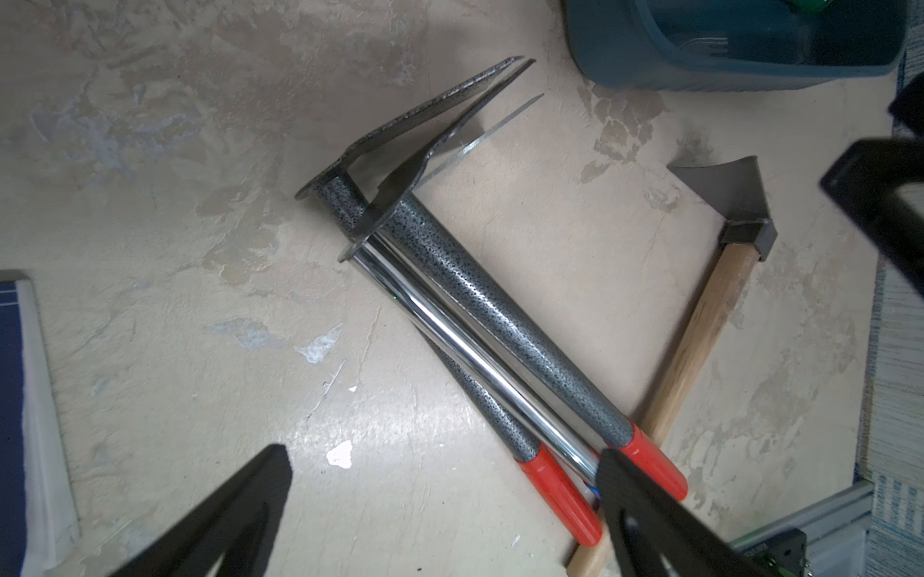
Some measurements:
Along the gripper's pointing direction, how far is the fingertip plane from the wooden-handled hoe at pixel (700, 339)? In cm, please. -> 17.4 cm
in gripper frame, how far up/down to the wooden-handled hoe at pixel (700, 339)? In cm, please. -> 8.8 cm down
